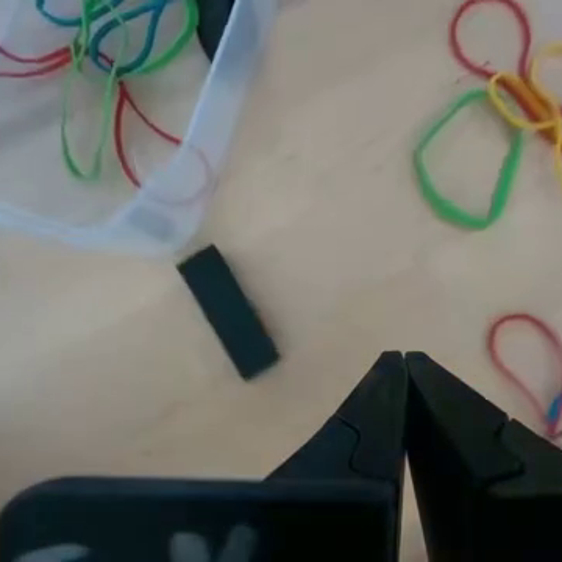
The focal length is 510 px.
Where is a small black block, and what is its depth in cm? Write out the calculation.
Location: (228, 313)
Opposite edges: (195, 253), (264, 370)
Apparent size = √((264 − 195)² + (370 − 253)²) = 136 px
Physical size ≈ 5.8 cm
Distance = focal length × physical size / apparent size = 510 × 5.8 / 136 = 21.8 cm
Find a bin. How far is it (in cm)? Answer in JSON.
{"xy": [188, 172], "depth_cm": 23.2}
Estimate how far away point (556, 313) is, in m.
0.23
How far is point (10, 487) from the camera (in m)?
0.21
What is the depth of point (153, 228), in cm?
22.9
